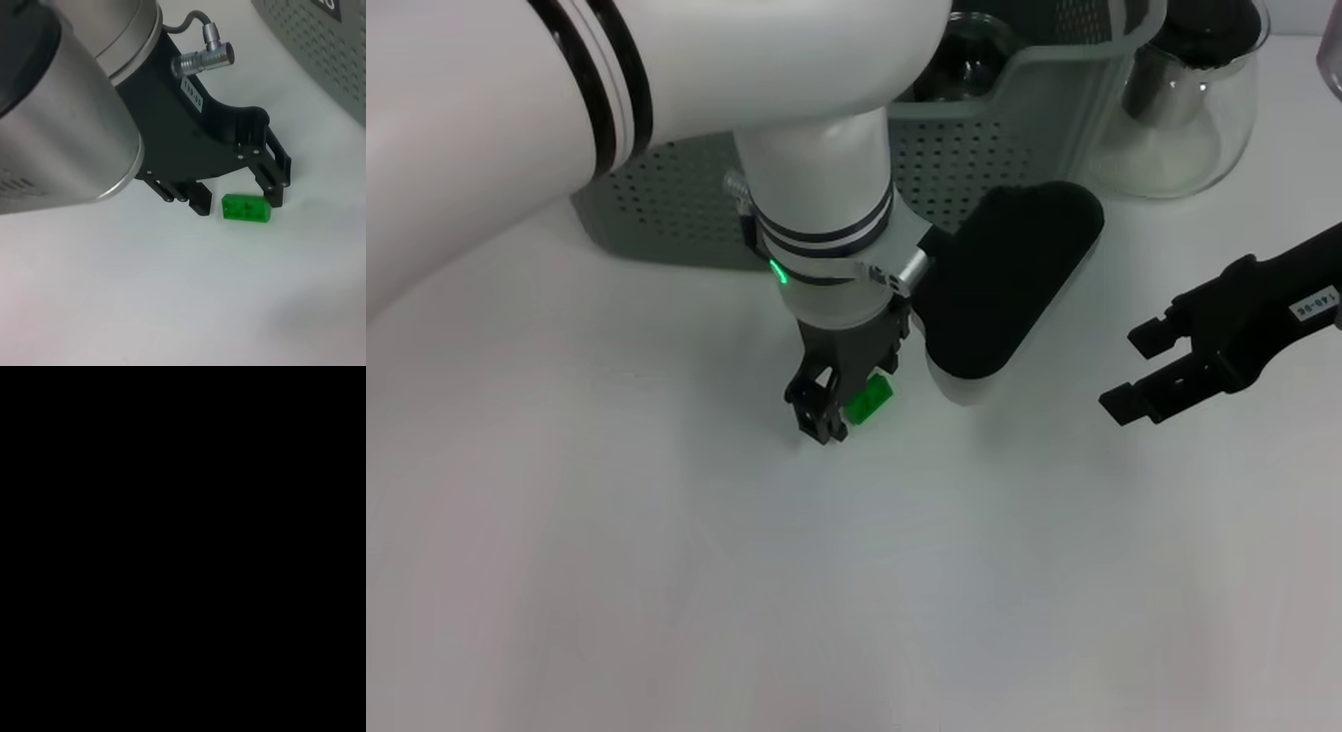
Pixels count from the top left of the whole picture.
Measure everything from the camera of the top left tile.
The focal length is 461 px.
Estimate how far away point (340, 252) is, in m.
0.289
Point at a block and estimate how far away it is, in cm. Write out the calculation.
Pixel: (246, 210)
Endpoints: (222, 205), (271, 210)
Size in pixels = √((271 - 222)² + (210 - 205)²) = 49 px
Real size ≈ 3.4 cm
Depth = focal length × real size / size in pixels = 461 × 3.4 / 49 = 32.0 cm
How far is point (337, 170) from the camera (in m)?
0.318
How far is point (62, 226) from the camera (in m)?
0.373
